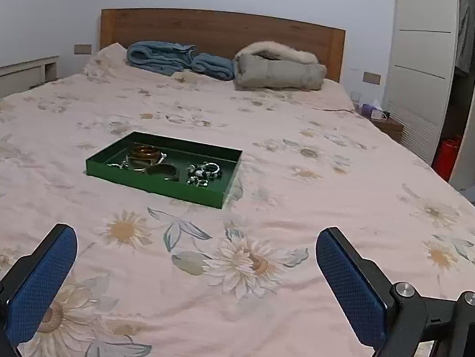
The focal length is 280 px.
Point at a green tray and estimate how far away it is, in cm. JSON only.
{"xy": [184, 153], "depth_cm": 72.5}
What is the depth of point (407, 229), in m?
0.426
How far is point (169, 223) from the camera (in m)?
0.450
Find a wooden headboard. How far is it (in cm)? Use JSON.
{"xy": [217, 33], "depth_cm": 192.8}
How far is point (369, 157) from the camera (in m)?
0.783
